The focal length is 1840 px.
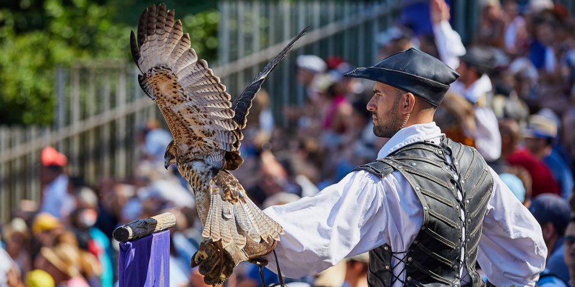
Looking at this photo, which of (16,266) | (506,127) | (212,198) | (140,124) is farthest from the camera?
(140,124)

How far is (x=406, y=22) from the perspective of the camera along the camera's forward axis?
2112 cm

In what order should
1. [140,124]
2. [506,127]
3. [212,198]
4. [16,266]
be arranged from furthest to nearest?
1. [140,124]
2. [16,266]
3. [506,127]
4. [212,198]

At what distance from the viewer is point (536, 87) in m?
18.3

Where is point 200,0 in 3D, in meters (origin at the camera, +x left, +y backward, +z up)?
(1.34, -28.23, 2.19)

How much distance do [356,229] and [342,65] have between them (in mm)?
15258

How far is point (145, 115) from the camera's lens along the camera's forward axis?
23641 millimetres

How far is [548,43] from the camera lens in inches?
746

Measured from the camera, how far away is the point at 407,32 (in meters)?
19.5

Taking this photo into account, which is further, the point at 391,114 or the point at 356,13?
the point at 356,13

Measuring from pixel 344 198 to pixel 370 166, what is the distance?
22 centimetres

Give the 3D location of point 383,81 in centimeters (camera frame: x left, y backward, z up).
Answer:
(-39, -738, 25)

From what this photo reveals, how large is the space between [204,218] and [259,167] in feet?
30.6

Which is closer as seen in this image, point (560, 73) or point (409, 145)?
point (409, 145)

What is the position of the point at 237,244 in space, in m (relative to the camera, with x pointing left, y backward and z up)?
(0.18, -6.80, -0.37)

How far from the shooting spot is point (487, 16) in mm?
22000

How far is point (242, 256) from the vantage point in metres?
6.84

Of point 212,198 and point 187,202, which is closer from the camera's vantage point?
point 212,198

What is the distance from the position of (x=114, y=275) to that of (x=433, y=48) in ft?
11.4

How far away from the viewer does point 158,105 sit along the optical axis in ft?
25.4

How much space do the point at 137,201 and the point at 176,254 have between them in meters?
3.82

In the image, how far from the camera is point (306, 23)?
2439 cm

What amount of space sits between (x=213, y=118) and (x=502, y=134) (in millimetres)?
6991
